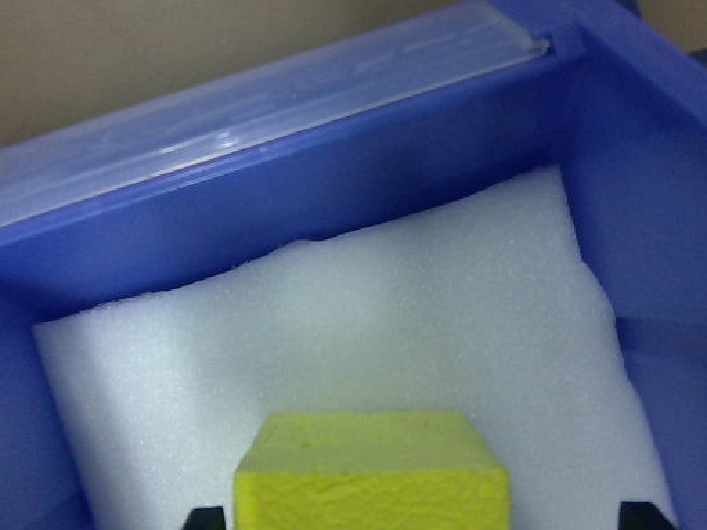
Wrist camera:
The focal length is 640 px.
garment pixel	no garment in view
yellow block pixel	<370, 511>
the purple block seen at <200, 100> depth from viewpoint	not found
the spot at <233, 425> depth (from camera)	19.5 cm
